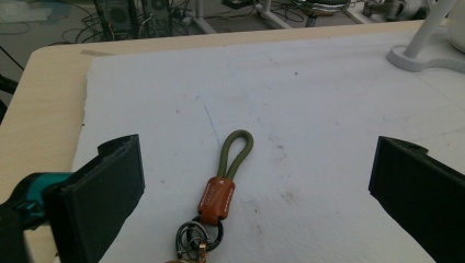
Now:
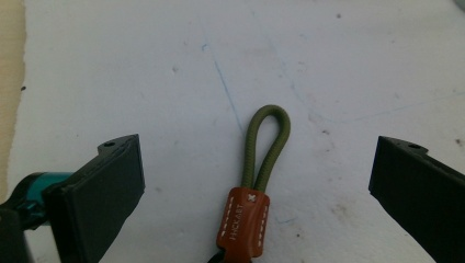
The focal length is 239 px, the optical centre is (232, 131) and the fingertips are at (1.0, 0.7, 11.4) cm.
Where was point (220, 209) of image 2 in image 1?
[202, 193]
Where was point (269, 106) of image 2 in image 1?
[239, 130]
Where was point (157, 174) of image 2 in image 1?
[162, 172]
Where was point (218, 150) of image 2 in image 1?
[203, 158]
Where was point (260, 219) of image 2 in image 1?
[227, 196]
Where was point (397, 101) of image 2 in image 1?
[337, 126]
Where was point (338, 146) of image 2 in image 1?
[289, 155]
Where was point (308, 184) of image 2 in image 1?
[265, 179]
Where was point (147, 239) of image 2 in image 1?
[152, 210]
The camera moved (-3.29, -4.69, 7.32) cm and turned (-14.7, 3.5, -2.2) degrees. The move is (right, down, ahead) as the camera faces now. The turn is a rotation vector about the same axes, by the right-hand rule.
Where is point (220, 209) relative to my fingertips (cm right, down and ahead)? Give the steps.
Same point in image 1: (202, 193)
Lens distortion: small
With the camera's turn undone = (202, 193) rotated by (14.7, -3.5, 2.2) degrees = (187, 129)
Parallax in y = 129 - 209 = -80 px
Pixels from centre = 129 - 131 = -2 px
Depth = (focal length * move down - pixels from centre * move ahead) / parallax = (239 * (-4.69) - (-2) * 7.32) / (-80) = (-1120.91 - (-14.64)) / (-80) = -1106.27 / (-80) = 13.8 cm
Right of the camera = (x - centre x) * depth / focal length = (220 - 232) * 13.8 / 239 = -0.7 cm
Down from the camera = (y - centre y) * depth / focal length = (209 - 131) * 13.8 / 239 = 4.5 cm
Offset = (right, down, depth) - fingertips = (-0.7, 4.5, 13.8) - (1.0, 0.7, 11.4) = (-1.7, 3.8, 2.4) cm
Between the fingers? no
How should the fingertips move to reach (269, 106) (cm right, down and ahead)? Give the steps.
Same point in image 1: (239, 130)
Lens distortion: small
With the camera's turn undone = (239, 130) rotated by (14.7, -3.5, 2.2) degrees = (226, 67)
Parallax in x = 226 - 269 = -43 px
Pixels from centre = 226 - 232 = -6 px
Depth = (focal length * move right - pixels from centre * move ahead) / parallax = (239 * (-3.29) - (-6) * 7.32) / (-43) = (-786.31 - (-43.92)) / (-43) = -742.39 / (-43) = 17.3 cm
Right of the camera = (x - centre x) * depth / focal length = (269 - 232) * 17.3 / 239 = 2.7 cm
Down from the camera = (y - centre y) * depth / focal length = (106 - 131) * 17.3 / 239 = -1.8 cm
Offset = (right, down, depth) - fingertips = (2.7, -1.8, 17.3) - (1.0, 0.7, 11.4) = (1.7, -2.5, 5.9) cm
Between the fingers? no
